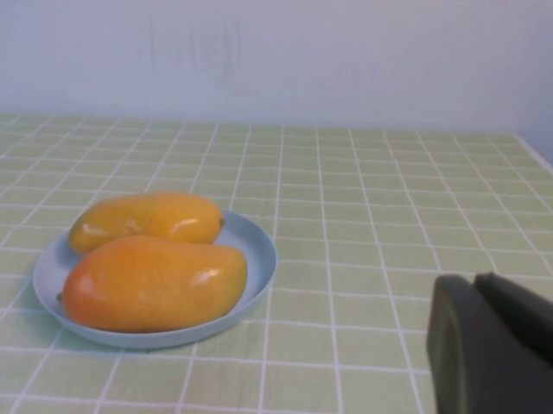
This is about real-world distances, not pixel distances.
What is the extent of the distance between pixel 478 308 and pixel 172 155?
56.9cm

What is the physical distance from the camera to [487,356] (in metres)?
0.080

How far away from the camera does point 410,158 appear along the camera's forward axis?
0.679 metres

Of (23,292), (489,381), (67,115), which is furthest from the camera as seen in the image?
(67,115)

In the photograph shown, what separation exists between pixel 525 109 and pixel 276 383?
25.03 inches

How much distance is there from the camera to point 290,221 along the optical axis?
507 mm

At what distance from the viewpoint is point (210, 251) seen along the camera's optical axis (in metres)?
0.369

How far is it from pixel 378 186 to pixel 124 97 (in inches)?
15.75

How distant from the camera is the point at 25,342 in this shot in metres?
0.340

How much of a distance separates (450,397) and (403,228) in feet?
1.384

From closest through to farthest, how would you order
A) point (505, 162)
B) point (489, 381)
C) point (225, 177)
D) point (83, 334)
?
point (489, 381)
point (83, 334)
point (225, 177)
point (505, 162)

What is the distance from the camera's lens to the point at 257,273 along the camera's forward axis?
419 mm

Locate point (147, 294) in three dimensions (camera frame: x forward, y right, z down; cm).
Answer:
(33.4, -7.8, 5.3)

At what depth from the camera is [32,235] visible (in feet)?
1.504

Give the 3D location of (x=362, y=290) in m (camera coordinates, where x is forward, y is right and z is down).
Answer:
(0.418, 0.075, 0.062)

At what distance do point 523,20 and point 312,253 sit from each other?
0.492 metres

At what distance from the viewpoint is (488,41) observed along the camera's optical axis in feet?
2.365

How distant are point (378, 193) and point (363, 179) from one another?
3.7 cm

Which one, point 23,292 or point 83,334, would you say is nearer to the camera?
point 83,334

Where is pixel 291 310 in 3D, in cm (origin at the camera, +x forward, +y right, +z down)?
(38.8, 1.7, 7.3)

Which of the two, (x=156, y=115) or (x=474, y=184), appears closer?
(x=474, y=184)

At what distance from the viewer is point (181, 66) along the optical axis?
740 millimetres

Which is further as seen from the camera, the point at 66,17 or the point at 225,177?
the point at 66,17
